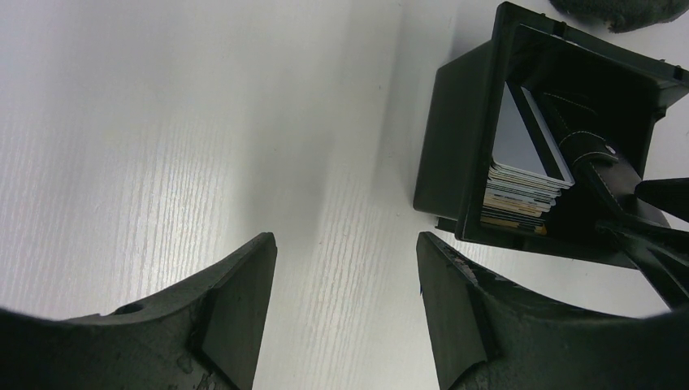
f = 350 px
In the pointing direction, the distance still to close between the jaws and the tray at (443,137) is 0.085 m.
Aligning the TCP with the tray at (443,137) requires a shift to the right.
